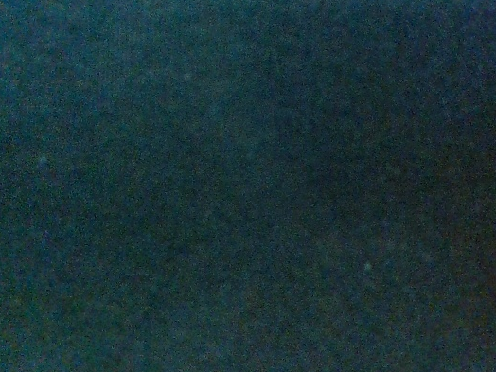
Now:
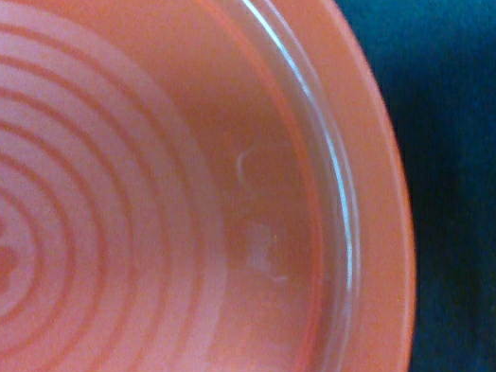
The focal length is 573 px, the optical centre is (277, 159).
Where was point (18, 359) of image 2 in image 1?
out of view
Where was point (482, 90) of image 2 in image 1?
out of view
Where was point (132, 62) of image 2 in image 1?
out of view
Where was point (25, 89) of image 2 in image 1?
out of view
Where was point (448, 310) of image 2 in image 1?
out of view
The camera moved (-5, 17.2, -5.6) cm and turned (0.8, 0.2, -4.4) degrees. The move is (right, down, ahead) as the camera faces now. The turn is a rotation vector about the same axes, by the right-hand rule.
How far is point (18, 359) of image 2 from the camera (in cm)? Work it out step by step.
Same point in image 1: out of view, so can't triangulate
Estimated depth ≈ 12.7 cm
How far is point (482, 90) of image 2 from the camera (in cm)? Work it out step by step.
Same point in image 1: out of view, so can't triangulate
Estimated depth ≈ 12.7 cm
